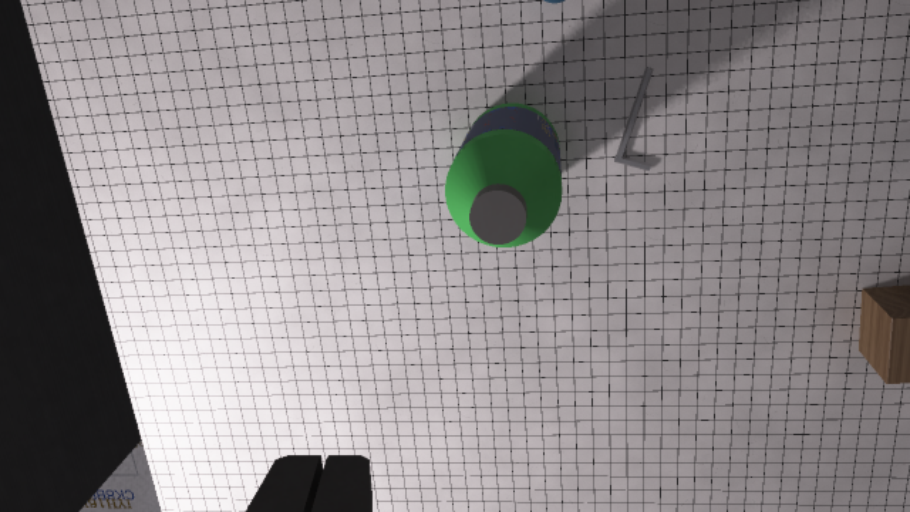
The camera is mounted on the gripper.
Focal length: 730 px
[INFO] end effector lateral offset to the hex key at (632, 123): 13.6 centimeters to the right
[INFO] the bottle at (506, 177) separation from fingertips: 30.5 centimeters
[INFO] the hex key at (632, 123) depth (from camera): 50.9 centimeters
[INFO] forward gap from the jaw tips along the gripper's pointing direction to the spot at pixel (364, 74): 44.4 centimeters
